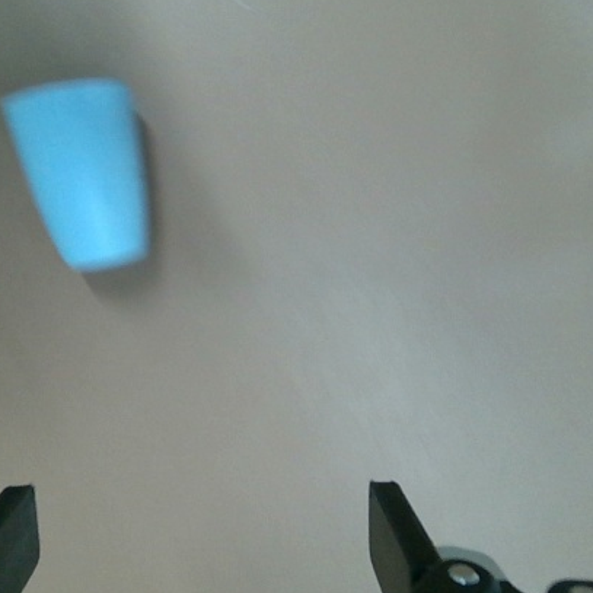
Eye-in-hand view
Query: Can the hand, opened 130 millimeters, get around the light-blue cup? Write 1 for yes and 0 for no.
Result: 1
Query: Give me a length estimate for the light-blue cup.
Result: Around 109 millimeters, longest side.
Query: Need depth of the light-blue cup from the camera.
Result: It's 321 millimeters away.
